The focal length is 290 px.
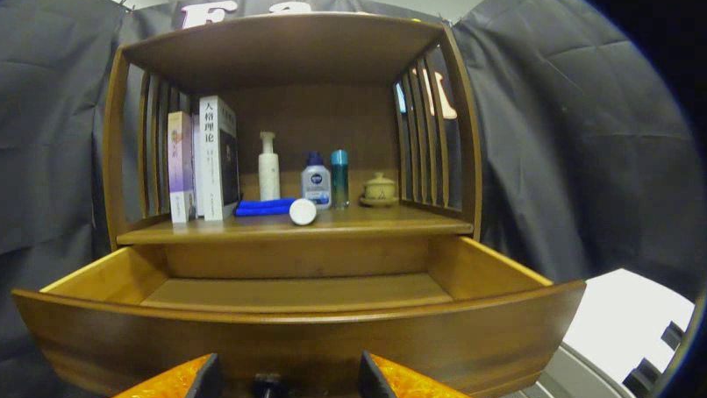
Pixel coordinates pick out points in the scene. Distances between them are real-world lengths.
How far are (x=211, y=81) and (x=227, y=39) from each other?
8.68 inches

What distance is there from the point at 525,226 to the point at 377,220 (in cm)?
74.5

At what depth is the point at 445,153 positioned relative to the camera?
48.7 cm

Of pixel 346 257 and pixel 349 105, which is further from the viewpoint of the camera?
pixel 349 105

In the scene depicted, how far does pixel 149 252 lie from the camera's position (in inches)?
14.79

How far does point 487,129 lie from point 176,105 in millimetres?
1125

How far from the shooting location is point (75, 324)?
0.11 meters

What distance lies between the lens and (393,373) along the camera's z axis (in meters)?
0.11

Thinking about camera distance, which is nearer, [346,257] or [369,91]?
[346,257]

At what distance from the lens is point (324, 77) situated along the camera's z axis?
1.932 feet

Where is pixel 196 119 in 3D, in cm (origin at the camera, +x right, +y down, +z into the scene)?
(-29.2, -19.3, 48.7)

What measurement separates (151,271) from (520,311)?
0.50 metres

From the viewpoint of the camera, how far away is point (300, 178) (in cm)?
66.0

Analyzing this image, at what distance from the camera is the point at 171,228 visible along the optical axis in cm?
38.8

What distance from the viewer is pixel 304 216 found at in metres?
0.39

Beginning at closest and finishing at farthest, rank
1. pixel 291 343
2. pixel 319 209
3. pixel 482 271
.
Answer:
pixel 291 343 → pixel 482 271 → pixel 319 209

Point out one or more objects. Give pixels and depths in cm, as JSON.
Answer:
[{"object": "white pump bottle", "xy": [269, 167], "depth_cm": 58.6}, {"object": "countertop", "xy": [394, 224], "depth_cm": 40.3}, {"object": "blue cloth", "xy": [263, 206], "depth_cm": 52.6}, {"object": "wooden cabinet", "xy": [288, 51], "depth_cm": 42.2}, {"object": "small white bottle", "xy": [316, 182], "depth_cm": 59.7}, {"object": "little lidded pot", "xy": [379, 190], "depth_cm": 63.7}]

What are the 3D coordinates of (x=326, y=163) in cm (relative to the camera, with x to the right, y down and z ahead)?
(-6.0, -9.6, 66.8)
